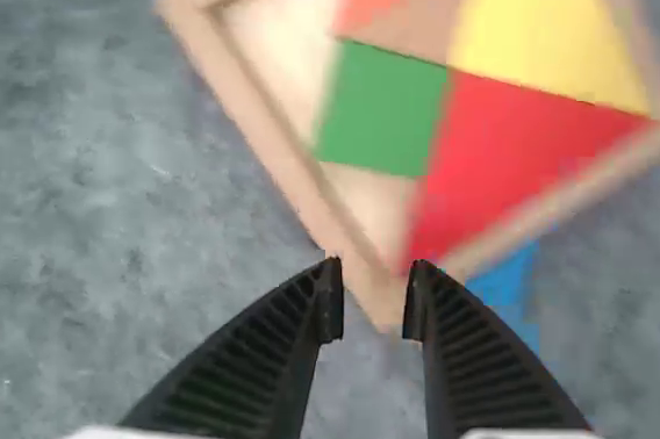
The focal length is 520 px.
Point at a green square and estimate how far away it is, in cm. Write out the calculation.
Position in the image: (384, 103)
Opposite edges: (368, 168), (395, 54)
Size in pixels = √((395 - 368)² + (168 - 54)²) = 117 px
True size ≈ 3.5 cm
Distance from the camera = focal length · true size / size in pixels = 520 · 3.5 / 117 = 15.6 cm
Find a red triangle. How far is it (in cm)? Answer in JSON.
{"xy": [509, 141], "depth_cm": 16.6}
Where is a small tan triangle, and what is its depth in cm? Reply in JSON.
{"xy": [416, 28], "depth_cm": 15.8}
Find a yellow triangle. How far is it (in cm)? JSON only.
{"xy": [536, 28], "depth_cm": 16.2}
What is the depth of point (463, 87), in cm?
16.2
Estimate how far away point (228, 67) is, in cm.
15.4
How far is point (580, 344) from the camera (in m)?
0.191
